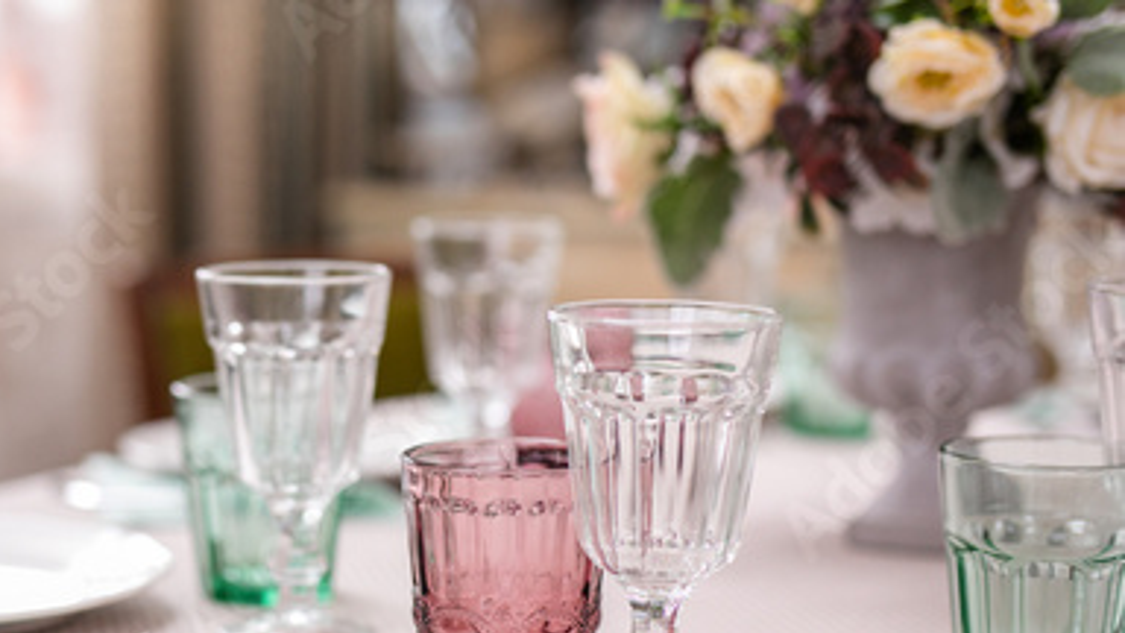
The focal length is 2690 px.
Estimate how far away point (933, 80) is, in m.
1.282
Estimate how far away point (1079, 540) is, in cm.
106.6
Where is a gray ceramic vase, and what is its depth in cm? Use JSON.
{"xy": [930, 356], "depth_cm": 140.3}
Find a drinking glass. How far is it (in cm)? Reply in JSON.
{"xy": [660, 458], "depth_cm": 100.0}
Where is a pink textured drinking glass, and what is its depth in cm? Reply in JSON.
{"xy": [499, 567], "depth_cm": 105.4}
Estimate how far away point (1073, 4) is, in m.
1.292
